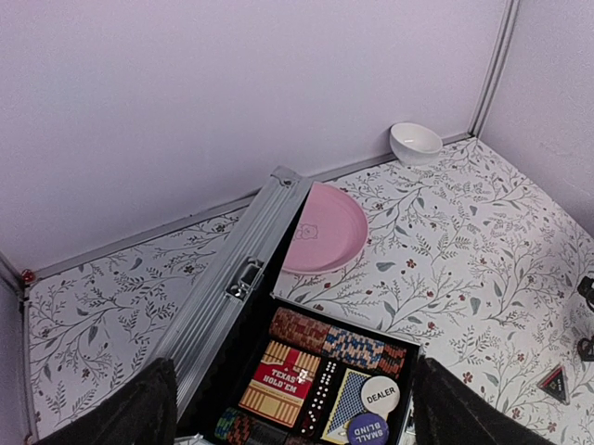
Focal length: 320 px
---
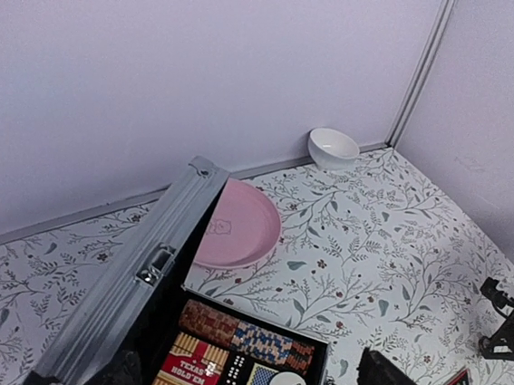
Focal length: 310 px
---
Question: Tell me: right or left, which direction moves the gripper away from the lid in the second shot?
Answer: right

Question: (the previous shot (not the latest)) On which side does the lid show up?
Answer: left

